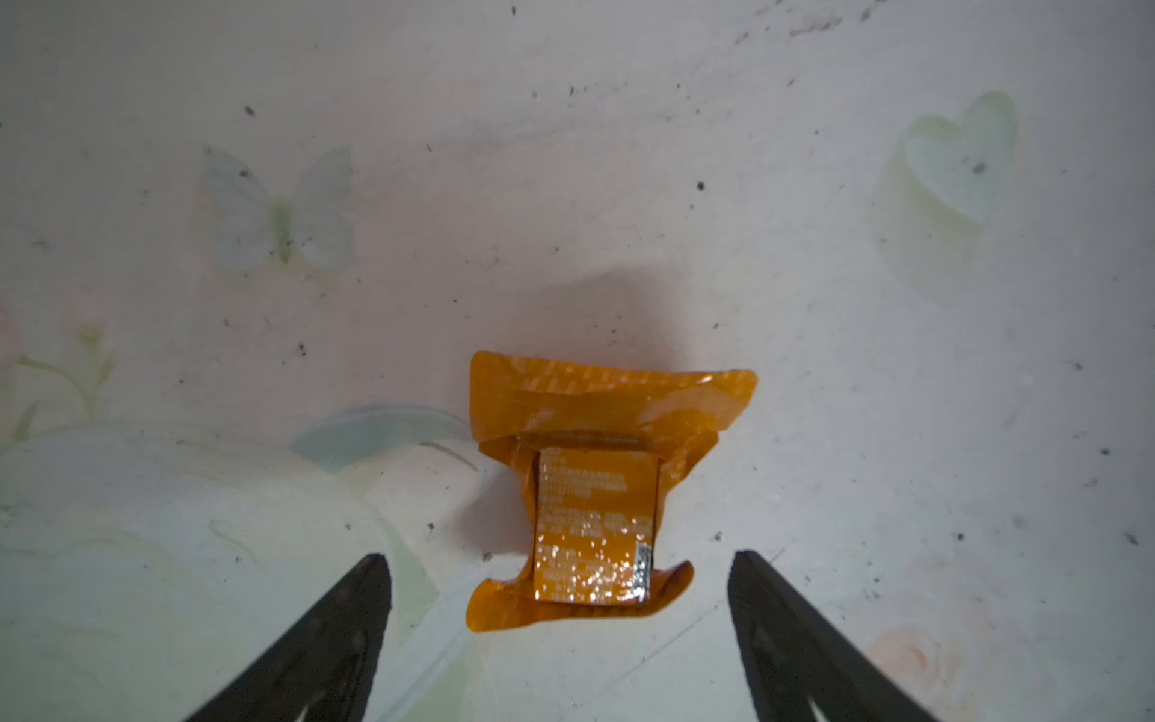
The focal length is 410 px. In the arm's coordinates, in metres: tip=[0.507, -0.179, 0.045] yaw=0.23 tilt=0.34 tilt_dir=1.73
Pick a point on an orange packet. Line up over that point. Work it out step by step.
Orange packet: pixel (596, 499)
Going straight down, the gripper lands at: (565, 555)
Gap right in the image ≈ 0.009 m
Gap up in the image ≈ 0.014 m
Image right, in the arm's axes = (cos(yaw), sin(yaw)) = (cos(0.23), sin(0.23)) = (0.974, 0.228)
Image up, in the arm's axes = (-sin(yaw), cos(yaw)) = (-0.228, 0.974)
Move = gap right · image right + gap up · image up = 0.009 · (0.974, 0.228) + 0.014 · (-0.228, 0.974) = (0.006, 0.016) m
Target = tip + move = (0.507, -0.179) + (0.006, 0.016) = (0.513, -0.163) m
Distance to move = √(0.006² + 0.016²) = 0.017 m
Already lined up (within 0.02 m)? 0.017 < 0.02, so yes
